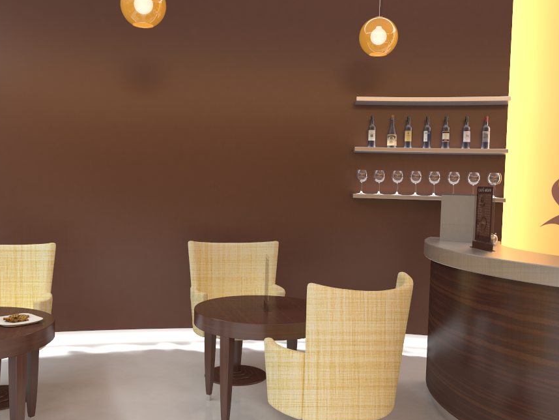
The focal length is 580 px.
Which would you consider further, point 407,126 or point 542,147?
point 542,147

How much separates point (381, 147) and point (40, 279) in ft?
9.93

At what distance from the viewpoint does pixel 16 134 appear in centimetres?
496

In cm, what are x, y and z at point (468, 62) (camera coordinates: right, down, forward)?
(171, -133, 527)

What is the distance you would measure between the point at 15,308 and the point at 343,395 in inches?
81.0

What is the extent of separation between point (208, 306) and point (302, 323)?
694 mm

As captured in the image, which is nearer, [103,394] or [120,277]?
[103,394]

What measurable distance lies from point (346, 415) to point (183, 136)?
333 cm

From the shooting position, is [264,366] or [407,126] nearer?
[264,366]

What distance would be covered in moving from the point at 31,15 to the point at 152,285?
8.45 feet

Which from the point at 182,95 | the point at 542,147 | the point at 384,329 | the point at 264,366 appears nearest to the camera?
the point at 384,329

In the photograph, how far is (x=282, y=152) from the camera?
5458 mm

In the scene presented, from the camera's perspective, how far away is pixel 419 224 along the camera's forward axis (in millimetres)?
5408

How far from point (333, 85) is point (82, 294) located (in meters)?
3.00

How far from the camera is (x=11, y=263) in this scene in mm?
4083

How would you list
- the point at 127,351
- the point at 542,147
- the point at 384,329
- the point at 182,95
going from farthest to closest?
the point at 542,147
the point at 182,95
the point at 127,351
the point at 384,329

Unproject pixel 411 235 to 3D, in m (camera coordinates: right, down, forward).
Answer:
(1.23, 0.24, 5.42)

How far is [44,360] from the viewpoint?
4.62 metres

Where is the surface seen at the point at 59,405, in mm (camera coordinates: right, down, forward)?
(-1425, 1265, 3712)

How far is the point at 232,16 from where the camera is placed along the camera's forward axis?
5358 millimetres

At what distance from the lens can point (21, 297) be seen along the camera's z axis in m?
4.07

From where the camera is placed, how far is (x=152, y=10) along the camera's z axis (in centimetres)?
375

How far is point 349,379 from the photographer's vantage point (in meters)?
2.67
